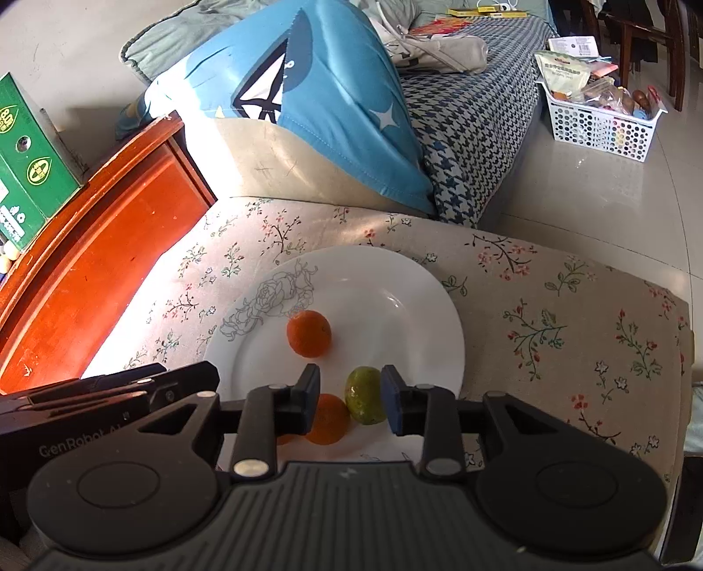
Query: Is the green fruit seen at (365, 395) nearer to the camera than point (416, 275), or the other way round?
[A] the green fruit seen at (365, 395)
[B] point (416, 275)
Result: [A] the green fruit seen at (365, 395)
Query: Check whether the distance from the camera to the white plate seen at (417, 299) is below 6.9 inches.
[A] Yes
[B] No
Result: [B] No
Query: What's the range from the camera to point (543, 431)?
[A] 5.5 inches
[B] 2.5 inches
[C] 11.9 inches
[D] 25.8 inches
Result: [B] 2.5 inches
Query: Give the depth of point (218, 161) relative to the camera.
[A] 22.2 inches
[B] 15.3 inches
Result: [B] 15.3 inches
